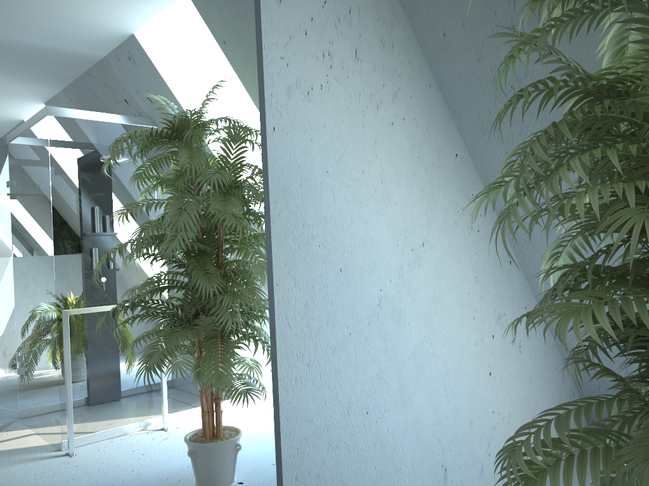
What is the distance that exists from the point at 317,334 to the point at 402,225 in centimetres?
58

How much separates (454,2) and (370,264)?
3.33 ft

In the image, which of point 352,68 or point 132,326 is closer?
point 132,326

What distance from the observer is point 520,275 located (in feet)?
8.91

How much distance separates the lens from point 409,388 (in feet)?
7.04

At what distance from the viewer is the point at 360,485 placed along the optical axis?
1956mm

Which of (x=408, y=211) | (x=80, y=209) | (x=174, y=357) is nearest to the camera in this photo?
(x=80, y=209)

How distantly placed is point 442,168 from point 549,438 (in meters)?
1.45

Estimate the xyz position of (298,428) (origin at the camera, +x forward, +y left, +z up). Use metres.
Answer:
(1.79, 0.08, -0.59)

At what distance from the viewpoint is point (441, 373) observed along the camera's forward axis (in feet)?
7.49

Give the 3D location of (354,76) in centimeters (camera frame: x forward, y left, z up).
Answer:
(202, -11, 60)

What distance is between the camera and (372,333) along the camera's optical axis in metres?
2.03

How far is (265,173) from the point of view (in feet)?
5.77

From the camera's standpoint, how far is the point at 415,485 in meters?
2.15

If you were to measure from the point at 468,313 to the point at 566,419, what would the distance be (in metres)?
1.34

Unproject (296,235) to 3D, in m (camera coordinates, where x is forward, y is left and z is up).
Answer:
(1.81, 0.09, 0.03)

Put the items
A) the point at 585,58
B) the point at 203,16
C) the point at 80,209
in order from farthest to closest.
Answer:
the point at 585,58 > the point at 203,16 > the point at 80,209

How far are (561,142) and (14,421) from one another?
149cm

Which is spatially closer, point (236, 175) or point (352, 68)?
point (236, 175)

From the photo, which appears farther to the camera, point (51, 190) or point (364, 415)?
point (364, 415)

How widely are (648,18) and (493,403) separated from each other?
168 centimetres

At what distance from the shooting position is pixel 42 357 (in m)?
1.32

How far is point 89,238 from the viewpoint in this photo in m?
1.40
